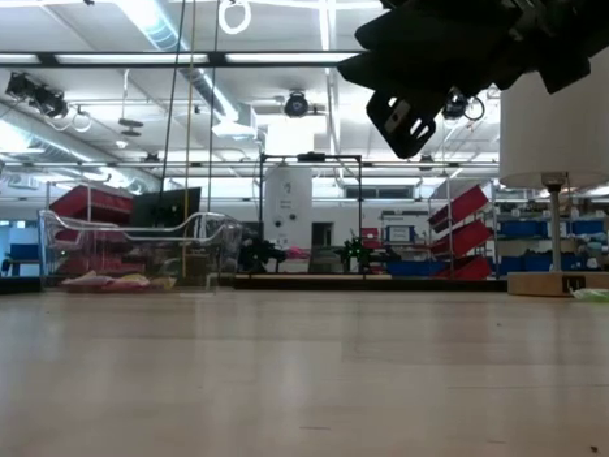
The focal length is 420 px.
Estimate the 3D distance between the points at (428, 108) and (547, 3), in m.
0.116
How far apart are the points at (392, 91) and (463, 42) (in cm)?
4.7
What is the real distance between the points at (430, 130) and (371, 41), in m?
0.108
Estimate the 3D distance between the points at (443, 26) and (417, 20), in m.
0.014
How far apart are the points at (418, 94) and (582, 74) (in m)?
0.158
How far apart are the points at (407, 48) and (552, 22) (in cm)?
13.5
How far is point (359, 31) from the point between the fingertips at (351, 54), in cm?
1.3
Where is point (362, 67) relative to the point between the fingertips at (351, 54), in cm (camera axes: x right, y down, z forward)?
0.6, 0.3, 1.2
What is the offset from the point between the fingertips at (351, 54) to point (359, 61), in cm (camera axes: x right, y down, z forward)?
0.5, -0.1, 1.3
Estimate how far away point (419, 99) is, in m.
0.265
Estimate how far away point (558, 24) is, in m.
0.296
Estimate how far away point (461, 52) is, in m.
0.237
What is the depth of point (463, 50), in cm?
23.6
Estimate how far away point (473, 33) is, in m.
0.227
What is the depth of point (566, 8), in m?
0.304
